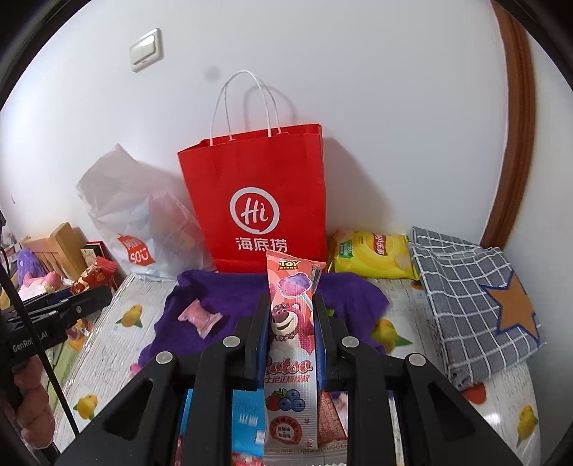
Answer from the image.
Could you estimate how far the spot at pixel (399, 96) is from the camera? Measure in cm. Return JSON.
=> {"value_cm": 29.7}
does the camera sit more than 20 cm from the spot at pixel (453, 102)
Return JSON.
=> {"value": true}
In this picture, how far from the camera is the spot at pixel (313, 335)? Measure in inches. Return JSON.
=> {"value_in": 3.6}
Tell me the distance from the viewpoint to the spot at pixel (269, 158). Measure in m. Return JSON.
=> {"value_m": 0.291}
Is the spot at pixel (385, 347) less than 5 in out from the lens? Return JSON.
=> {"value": false}
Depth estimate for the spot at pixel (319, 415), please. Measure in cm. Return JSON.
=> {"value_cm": 7.0}
